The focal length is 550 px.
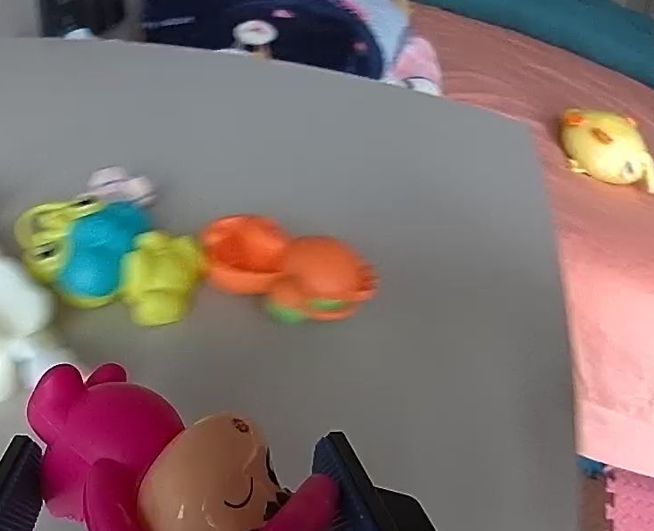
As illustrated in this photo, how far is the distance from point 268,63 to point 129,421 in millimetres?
401

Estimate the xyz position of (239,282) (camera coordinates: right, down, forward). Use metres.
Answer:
(-0.034, 0.007, 0.217)

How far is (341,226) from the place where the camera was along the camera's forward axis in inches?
11.23

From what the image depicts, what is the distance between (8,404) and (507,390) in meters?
0.201

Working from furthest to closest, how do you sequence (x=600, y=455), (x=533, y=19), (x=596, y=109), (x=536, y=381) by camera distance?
(x=533, y=19)
(x=596, y=109)
(x=600, y=455)
(x=536, y=381)

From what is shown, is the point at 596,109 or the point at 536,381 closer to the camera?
the point at 536,381

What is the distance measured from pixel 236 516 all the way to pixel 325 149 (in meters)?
0.284

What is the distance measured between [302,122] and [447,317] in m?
0.180

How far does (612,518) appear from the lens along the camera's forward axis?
975 millimetres

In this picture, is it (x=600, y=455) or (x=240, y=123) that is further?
(x=600, y=455)

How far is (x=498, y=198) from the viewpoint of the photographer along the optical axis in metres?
0.335

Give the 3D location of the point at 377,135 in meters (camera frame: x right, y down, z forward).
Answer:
(0.037, -0.088, 0.367)

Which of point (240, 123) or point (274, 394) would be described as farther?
point (240, 123)

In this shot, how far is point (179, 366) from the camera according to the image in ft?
0.663

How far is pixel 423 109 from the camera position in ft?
1.359

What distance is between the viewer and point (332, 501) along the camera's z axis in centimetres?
9.3

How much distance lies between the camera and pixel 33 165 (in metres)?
0.291

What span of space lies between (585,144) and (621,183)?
0.108 metres

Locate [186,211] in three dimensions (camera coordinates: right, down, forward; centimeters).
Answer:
(-7.1, -2.8, 27.4)

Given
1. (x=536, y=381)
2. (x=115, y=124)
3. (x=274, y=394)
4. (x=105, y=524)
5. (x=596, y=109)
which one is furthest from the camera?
(x=596, y=109)

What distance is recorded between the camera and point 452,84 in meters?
1.195

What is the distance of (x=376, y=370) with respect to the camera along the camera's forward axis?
21.8 cm

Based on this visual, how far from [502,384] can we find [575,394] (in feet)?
0.132
